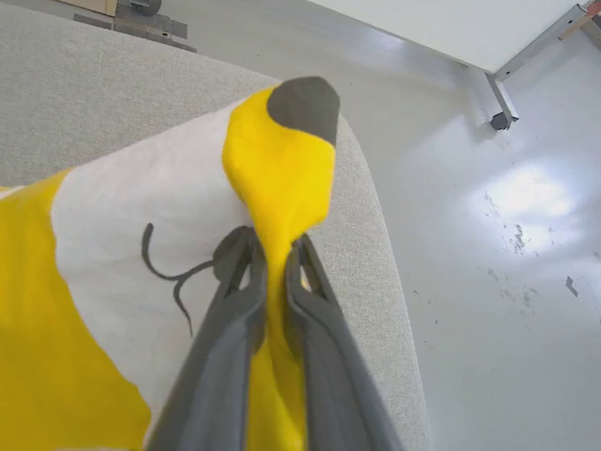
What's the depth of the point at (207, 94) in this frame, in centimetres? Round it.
about 34 centimetres

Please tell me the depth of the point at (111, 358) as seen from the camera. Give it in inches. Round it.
about 5 inches

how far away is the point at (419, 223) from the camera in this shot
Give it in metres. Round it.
about 0.98 metres

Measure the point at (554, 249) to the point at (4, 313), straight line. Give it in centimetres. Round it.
about 135 centimetres

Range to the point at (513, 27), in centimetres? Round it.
about 116 centimetres

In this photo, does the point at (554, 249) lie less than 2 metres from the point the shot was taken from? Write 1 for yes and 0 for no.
1

